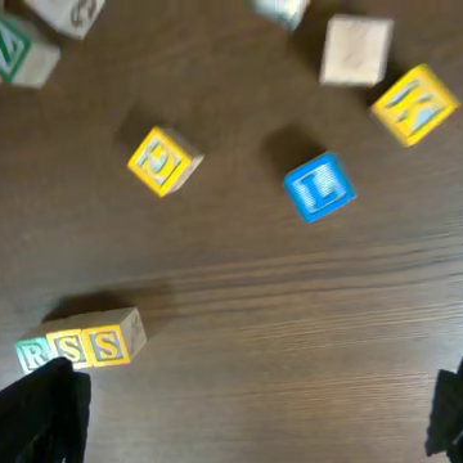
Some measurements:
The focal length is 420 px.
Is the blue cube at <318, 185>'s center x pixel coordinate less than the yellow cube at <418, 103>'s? yes
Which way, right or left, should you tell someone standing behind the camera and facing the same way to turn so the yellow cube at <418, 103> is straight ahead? right
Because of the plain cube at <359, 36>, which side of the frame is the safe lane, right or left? left
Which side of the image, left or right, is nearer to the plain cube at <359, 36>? right
